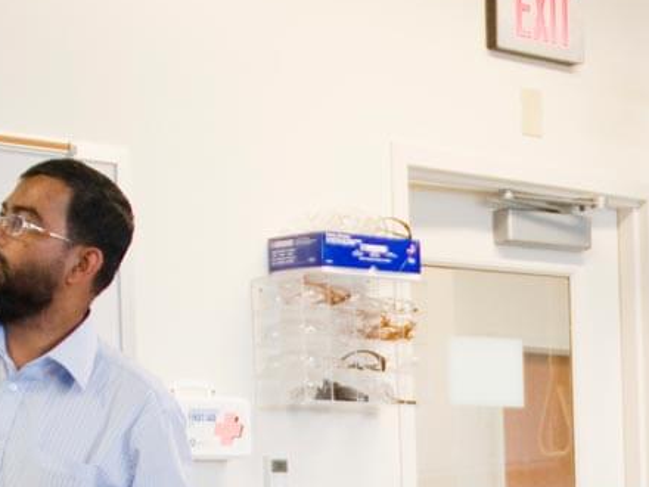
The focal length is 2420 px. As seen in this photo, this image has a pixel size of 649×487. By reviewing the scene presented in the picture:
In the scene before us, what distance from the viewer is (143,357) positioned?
16.3 ft

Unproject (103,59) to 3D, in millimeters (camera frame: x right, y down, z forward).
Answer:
(-435, -369, 4997)

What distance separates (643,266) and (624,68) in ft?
1.69

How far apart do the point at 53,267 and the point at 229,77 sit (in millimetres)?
1714

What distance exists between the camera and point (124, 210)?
12.1 feet

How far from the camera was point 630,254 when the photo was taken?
6.25m

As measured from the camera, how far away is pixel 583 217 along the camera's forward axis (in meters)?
6.09

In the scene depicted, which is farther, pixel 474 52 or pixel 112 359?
pixel 474 52

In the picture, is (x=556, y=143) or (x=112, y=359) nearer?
(x=112, y=359)

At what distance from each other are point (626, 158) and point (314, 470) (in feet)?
4.53

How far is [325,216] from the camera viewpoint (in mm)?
5302

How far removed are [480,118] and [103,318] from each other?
1306 millimetres

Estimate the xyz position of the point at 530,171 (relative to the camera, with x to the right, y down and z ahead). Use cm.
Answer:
(50, -17, 586)

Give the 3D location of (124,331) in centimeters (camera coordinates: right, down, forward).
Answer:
(-39, 17, 487)

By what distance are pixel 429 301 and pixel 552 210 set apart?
44 centimetres

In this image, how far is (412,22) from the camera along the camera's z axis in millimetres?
5647

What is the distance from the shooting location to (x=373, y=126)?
5.51 metres

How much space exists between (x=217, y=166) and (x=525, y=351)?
47.5 inches

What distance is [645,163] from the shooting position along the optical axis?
20.5 feet

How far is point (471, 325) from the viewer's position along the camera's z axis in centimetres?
590
